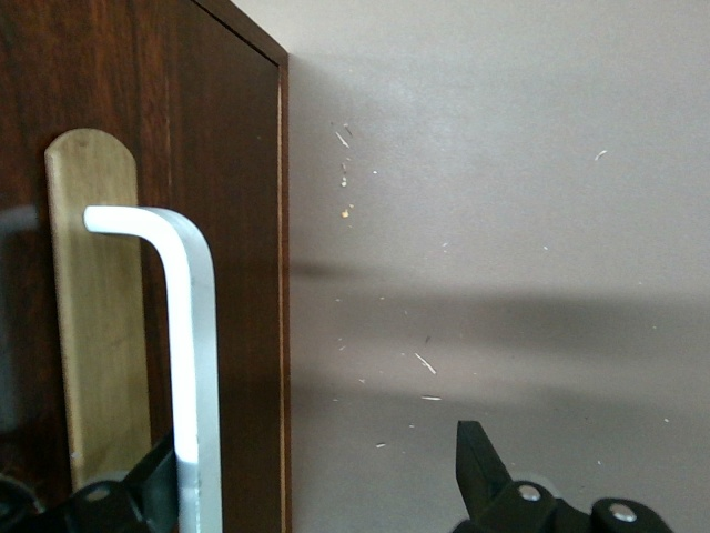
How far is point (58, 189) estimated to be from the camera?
114mm

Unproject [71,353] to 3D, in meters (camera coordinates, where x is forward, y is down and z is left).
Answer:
(0.119, 0.023, 0.080)

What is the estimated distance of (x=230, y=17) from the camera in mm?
196

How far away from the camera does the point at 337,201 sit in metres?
0.261

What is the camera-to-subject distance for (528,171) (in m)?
0.234

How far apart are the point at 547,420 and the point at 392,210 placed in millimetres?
153

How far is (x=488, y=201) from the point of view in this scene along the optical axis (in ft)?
0.791

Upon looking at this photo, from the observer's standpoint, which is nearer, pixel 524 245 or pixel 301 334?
pixel 524 245

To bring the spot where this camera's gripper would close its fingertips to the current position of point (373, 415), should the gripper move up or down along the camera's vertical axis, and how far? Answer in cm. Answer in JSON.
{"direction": "down", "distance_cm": 3.0}

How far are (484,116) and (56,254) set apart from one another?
8.24 inches

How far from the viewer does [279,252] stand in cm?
26.0

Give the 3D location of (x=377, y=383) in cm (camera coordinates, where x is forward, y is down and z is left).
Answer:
(27.2, 7.1, -1.2)

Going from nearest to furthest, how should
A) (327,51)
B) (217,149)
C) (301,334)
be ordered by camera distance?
(217,149) < (327,51) < (301,334)

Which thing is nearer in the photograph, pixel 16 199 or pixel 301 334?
pixel 16 199

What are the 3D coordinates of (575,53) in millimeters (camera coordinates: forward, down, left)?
(221, -113, -113)

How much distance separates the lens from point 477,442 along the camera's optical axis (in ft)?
0.424

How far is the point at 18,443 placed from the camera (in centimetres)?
10.9

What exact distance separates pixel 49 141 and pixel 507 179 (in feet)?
0.678

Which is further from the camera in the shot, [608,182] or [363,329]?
[363,329]

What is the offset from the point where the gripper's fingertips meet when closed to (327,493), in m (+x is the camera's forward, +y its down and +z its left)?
(0.127, 0.089, 0.011)

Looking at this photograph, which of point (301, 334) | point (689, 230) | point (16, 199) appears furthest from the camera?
point (301, 334)

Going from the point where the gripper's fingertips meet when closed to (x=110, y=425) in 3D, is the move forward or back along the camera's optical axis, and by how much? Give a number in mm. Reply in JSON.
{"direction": "back", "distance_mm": 31}

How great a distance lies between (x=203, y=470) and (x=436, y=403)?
0.554 ft

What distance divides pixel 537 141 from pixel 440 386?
15.1 centimetres

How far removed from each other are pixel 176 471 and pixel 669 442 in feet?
0.834

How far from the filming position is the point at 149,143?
0.150 meters

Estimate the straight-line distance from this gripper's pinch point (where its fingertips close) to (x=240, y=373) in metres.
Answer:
0.077
